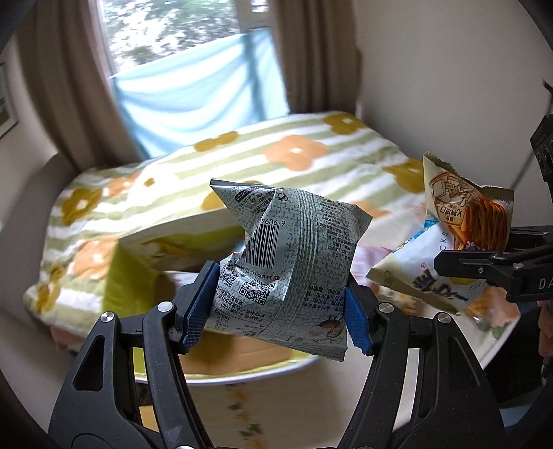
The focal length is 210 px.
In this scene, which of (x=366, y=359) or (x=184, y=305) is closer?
(x=184, y=305)

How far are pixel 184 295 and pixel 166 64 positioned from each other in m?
1.422

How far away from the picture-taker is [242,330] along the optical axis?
0.297 feet

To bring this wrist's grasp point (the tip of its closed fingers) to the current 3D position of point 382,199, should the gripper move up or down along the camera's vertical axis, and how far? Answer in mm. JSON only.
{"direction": "up", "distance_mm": 81}

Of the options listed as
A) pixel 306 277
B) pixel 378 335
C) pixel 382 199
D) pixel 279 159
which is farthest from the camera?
pixel 279 159

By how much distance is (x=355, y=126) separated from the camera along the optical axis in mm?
1093

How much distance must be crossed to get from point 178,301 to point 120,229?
37.78 inches

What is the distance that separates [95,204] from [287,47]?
4.604 feet

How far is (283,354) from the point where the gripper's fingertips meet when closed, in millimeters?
243

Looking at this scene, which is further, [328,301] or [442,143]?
[442,143]

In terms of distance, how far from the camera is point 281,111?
137.5 cm

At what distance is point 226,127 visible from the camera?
1340 mm

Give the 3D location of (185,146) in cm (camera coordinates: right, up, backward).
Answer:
(-56.8, 41.4, -119.1)

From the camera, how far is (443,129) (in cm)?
69.4

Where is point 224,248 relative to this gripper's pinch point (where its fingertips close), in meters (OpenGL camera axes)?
(-0.099, -0.033, -0.265)

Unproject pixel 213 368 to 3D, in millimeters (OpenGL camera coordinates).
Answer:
(-105, -255, -269)

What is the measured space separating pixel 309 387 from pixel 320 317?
254 mm

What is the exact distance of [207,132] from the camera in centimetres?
131.1

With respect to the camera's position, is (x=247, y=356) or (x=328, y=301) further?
(x=247, y=356)

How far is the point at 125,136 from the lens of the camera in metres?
1.020

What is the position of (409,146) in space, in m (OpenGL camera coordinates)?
(0.733, 0.367, -0.967)

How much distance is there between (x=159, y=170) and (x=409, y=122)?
1.393 m

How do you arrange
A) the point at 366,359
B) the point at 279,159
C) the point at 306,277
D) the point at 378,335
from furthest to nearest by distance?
the point at 279,159 > the point at 366,359 > the point at 306,277 > the point at 378,335

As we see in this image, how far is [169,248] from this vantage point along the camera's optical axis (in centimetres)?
36.9

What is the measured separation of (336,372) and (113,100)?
1508 mm

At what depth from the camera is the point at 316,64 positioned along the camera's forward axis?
1086mm

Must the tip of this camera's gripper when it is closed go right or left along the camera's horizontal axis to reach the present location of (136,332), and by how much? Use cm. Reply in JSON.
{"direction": "left", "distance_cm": 5.3}
